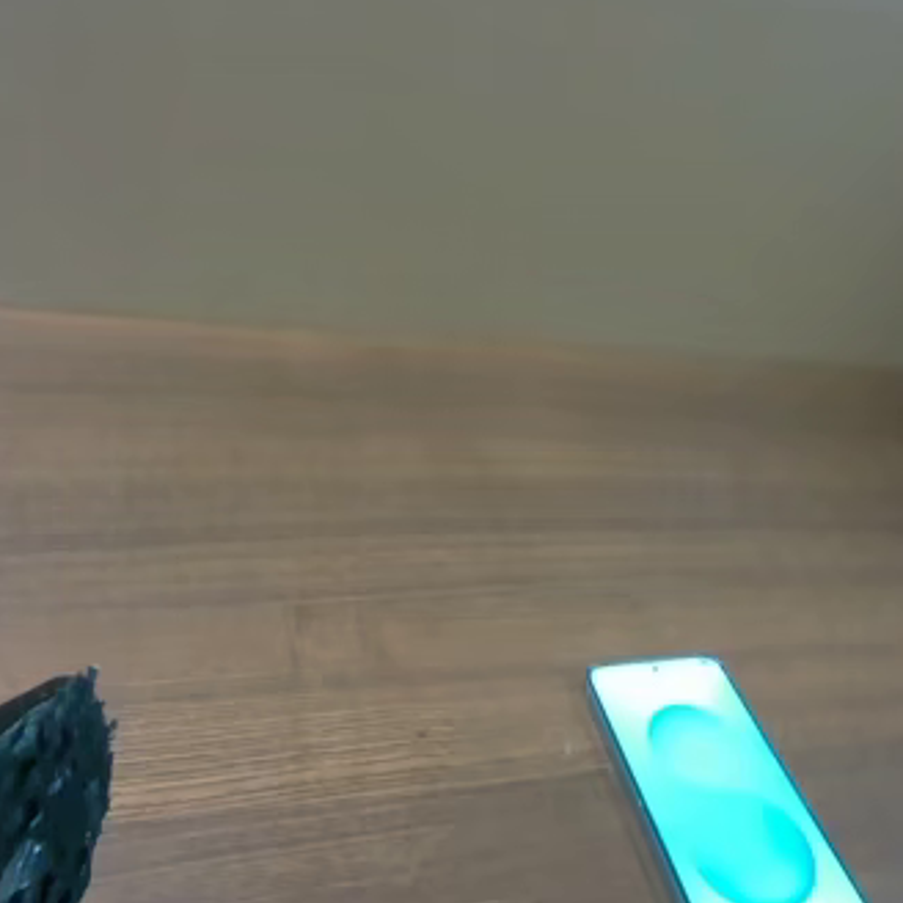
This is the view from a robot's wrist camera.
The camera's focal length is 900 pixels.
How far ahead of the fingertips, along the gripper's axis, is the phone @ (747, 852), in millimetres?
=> 158 millimetres.
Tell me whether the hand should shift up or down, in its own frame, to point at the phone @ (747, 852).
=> Down.
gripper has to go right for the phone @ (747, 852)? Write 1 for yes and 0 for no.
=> 1
